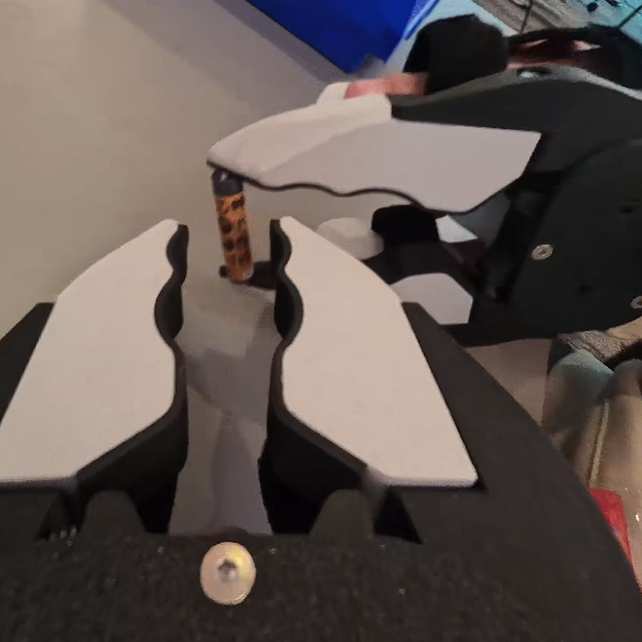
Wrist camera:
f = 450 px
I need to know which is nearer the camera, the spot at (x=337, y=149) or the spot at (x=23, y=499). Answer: The spot at (x=23, y=499)
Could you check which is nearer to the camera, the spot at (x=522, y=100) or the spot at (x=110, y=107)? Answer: The spot at (x=522, y=100)
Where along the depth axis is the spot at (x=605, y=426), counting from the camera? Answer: 36.3 cm
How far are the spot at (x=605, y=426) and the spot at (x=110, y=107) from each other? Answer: 38.4 cm
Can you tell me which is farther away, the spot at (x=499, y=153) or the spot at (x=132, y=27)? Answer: The spot at (x=132, y=27)
